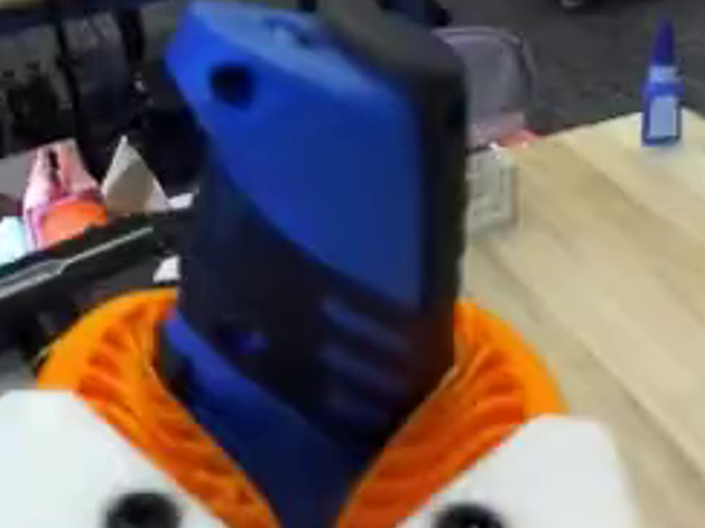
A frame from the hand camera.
Prompt: Looking at this photo, what's the depth of pixel (611, 364)?
Response: approx. 71.0 centimetres

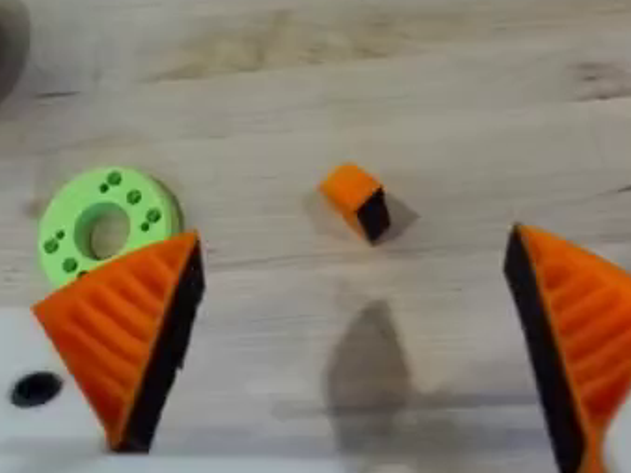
Prompt: Looking at this photo, what's the depth of pixel (99, 205)?
Response: approx. 43.9 centimetres

